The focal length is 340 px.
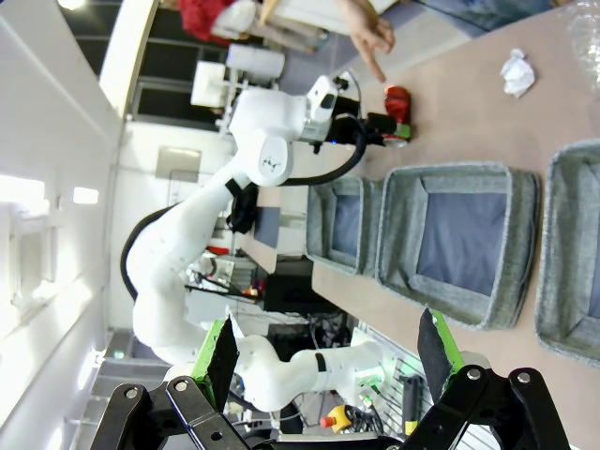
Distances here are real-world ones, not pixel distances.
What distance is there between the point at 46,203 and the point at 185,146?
10.008 feet

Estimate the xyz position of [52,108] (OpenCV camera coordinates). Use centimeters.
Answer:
(-216.7, -109.5, 235.6)

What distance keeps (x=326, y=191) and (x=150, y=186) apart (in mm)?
4863

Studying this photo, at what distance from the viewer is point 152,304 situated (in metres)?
0.583

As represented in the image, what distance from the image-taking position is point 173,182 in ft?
17.176

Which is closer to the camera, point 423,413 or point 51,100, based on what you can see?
point 423,413

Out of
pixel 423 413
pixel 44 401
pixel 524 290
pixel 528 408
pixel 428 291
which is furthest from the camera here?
pixel 44 401

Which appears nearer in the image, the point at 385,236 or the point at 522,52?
the point at 522,52

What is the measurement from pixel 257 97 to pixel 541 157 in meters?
0.482

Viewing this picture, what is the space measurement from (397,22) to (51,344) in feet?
13.267

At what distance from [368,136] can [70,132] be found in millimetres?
3437

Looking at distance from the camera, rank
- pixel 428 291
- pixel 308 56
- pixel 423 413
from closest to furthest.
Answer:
pixel 428 291 → pixel 423 413 → pixel 308 56

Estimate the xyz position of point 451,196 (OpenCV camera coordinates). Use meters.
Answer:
(0.268, -0.062, 0.558)

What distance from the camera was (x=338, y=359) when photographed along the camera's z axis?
0.896 m

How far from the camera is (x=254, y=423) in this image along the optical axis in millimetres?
2024

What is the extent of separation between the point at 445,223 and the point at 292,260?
60.94 inches

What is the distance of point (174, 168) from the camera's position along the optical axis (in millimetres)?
5236

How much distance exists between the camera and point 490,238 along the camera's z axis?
1.533 ft

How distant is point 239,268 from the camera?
2186 millimetres

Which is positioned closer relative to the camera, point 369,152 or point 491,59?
point 491,59

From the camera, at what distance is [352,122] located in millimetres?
629

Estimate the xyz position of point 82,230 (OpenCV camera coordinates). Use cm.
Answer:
(-253.9, -2.1, 350.9)

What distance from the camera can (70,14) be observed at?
3.257 metres
